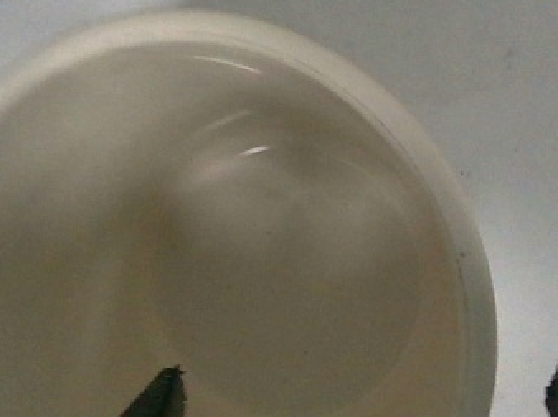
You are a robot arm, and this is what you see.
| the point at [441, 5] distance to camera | 6.8 in |
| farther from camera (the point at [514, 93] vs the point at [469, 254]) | the point at [514, 93] |
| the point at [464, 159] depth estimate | 6.7 in |
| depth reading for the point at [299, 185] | 6.8 in |
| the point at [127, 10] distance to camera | 7.5 in |
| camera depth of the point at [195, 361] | 7.0 in |
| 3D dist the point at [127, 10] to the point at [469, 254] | 5.6 in |
